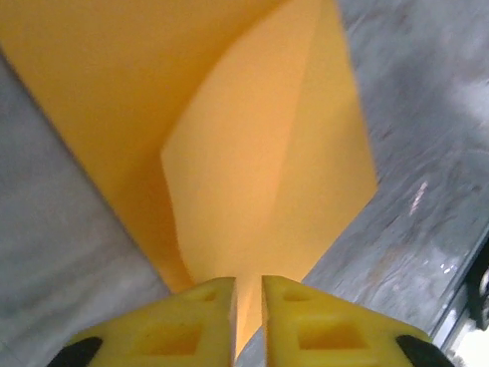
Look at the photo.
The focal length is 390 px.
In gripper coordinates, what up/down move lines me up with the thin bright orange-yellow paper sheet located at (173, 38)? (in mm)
up by 55

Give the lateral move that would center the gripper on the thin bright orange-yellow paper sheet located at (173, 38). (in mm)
left by 19

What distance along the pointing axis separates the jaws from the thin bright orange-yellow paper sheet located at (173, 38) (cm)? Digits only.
3

